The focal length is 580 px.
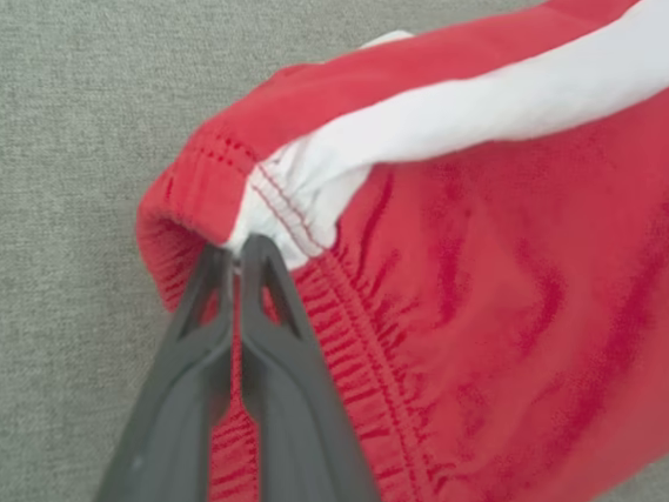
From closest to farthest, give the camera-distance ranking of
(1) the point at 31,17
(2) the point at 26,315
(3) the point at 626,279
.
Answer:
(2) the point at 26,315 < (1) the point at 31,17 < (3) the point at 626,279

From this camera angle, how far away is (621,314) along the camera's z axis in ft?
0.63

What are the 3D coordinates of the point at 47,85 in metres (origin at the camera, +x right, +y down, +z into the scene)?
(-0.084, -0.048, 0.154)

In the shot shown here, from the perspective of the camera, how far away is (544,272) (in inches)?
7.24

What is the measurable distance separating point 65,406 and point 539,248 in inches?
5.51

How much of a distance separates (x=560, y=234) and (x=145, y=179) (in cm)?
12.8

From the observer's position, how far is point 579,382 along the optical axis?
175 millimetres

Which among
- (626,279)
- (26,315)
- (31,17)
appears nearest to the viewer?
(26,315)

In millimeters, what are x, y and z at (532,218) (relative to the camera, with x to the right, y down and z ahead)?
(59, -11, 188)

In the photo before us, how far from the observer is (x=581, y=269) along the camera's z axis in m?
0.19

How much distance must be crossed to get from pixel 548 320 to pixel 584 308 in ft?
0.05

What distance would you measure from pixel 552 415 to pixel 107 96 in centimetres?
15.2

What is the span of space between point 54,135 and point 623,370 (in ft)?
0.57

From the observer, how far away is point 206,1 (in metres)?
0.19

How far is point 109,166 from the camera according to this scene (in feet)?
0.50

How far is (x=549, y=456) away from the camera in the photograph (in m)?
0.16

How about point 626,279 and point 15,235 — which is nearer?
point 15,235

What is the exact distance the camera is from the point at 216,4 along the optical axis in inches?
7.65

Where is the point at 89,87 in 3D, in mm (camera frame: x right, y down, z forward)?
(-72, -49, 160)

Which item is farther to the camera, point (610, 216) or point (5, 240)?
point (610, 216)

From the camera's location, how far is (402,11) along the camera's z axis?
233 mm

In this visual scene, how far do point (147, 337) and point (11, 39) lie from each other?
3.99 inches
